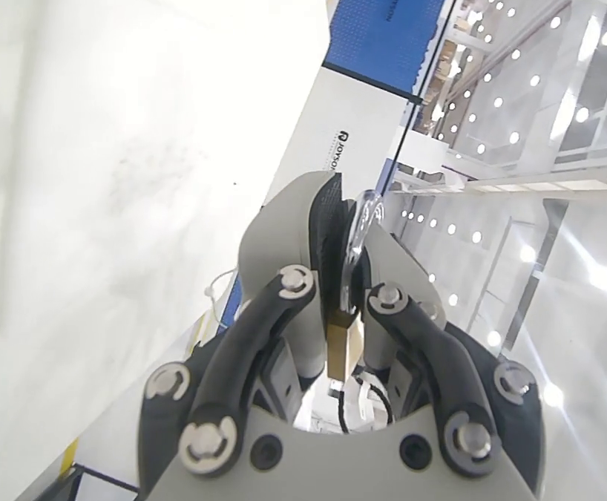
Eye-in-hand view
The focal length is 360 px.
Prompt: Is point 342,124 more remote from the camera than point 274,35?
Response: Yep.

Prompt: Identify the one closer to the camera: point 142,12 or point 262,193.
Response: Point 142,12.

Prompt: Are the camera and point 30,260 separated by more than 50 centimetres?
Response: Nope.

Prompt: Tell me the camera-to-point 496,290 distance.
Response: About 704.5 centimetres.

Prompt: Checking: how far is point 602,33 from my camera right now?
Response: About 480.8 centimetres.

